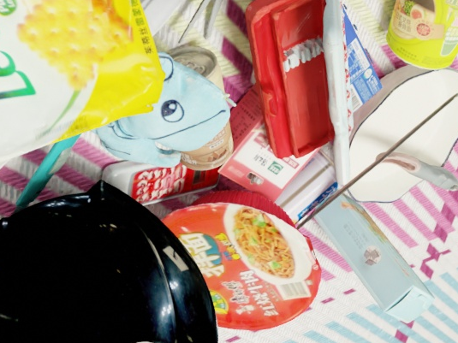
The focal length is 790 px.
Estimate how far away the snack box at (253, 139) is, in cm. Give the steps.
Edges: (254, 86), (276, 200)
True size ≈ 12.6 cm
Size in the image = √((276 - 254)² + (200 - 86)²) = 116 px
Distance = focal length × true size / size in the image = 790 × 12.6 / 116 = 85.8 cm
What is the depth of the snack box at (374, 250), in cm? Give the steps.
Edges: (329, 204), (418, 316)
True size ≈ 18.0 cm
Size in the image = √((418 - 329)² + (316 - 204)²) = 143 px
Distance = focal length × true size / size in the image = 790 × 18.0 / 143 = 99.4 cm
